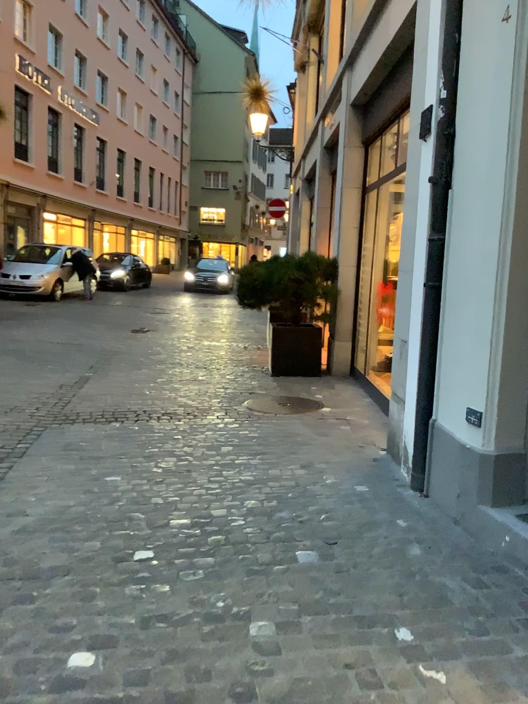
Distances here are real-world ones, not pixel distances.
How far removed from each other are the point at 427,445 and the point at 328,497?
63 centimetres

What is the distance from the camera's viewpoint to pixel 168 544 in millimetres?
2834

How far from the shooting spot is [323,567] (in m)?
2.64

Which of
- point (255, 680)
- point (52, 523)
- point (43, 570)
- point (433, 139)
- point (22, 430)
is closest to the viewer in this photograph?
point (255, 680)

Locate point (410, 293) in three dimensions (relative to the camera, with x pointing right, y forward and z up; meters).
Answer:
(0.93, 3.93, 0.37)

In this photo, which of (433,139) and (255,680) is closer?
(255,680)

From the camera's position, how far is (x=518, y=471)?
2911 mm

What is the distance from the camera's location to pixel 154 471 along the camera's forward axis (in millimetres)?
3833

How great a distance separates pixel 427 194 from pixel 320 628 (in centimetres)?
248

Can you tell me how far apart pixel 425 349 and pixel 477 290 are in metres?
0.73

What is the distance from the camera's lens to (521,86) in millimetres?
2621

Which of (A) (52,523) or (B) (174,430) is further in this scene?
(B) (174,430)

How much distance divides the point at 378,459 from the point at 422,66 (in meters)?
2.54

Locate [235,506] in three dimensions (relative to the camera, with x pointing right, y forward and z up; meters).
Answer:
(-0.15, 3.30, -0.82)

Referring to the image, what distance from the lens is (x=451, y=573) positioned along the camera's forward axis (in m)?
2.60

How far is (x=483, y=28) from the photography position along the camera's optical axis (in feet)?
9.72

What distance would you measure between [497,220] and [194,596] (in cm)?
204

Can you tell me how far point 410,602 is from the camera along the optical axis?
2.37 meters

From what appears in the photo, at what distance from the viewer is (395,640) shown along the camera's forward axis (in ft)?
6.98

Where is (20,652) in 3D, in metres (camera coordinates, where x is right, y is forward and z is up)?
(-0.80, 2.05, -0.98)

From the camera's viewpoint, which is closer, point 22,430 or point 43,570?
point 43,570

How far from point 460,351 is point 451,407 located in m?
0.30

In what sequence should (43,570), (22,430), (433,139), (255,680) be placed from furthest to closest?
1. (22,430)
2. (433,139)
3. (43,570)
4. (255,680)
